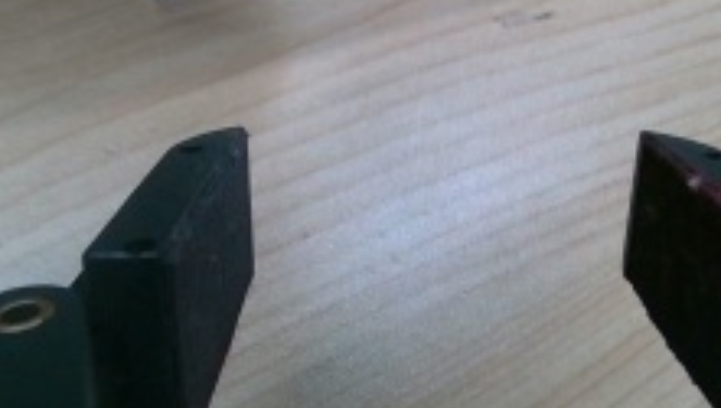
camera distance: the surface at <190, 168> less than the surface at <373, 256>?
yes
camera distance: the surface at <340, 34> less than the surface at <500, 275>?
no
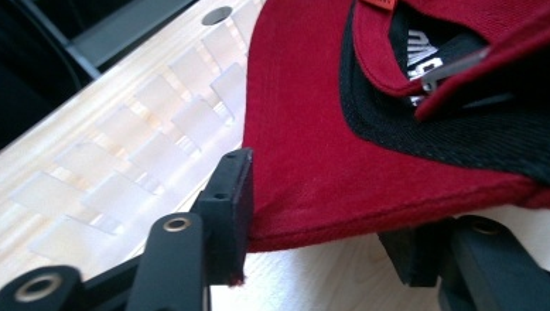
camera distance: the surface at <488, 195> less than the surface at <65, 74>?
yes
camera distance: the surface at <398, 242> less than the surface at <197, 147>?
yes
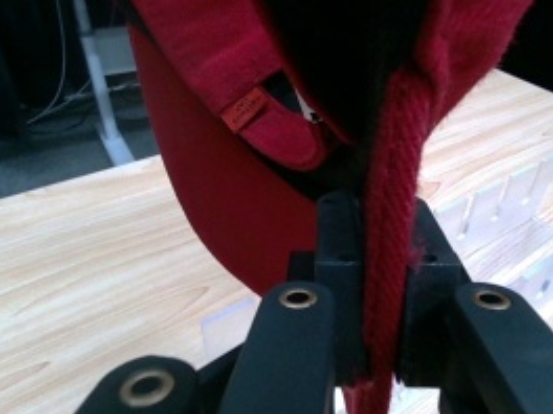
camera distance: the surface at <382, 218> less than the surface at <53, 126>?
yes
camera distance: the surface at <21, 44> less than the surface at <283, 120>?
no
